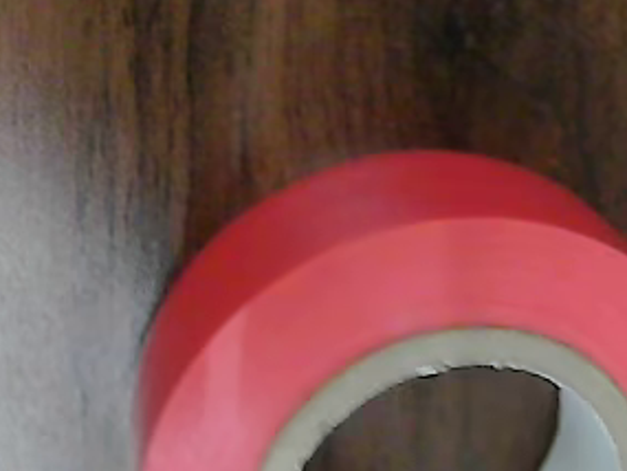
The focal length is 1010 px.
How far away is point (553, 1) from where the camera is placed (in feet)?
0.51

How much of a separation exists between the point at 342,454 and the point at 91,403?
0.144 feet

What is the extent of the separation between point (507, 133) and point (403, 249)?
1.69 inches

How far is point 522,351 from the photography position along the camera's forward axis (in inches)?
5.23

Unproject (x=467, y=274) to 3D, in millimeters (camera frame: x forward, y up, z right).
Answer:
(129, -5, 20)

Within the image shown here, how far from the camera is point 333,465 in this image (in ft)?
0.56

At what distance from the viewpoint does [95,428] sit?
0.542 ft

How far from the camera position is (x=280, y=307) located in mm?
127

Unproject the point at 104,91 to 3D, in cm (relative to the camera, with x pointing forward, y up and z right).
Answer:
(15.0, 2.2, -3.2)

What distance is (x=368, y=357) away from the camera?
12.9 centimetres

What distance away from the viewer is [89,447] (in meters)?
0.17

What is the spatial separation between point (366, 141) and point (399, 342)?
40 millimetres

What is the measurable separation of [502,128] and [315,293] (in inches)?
2.02

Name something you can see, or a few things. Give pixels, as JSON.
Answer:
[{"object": "tape", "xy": [436, 423]}]

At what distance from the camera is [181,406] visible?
12.9 centimetres
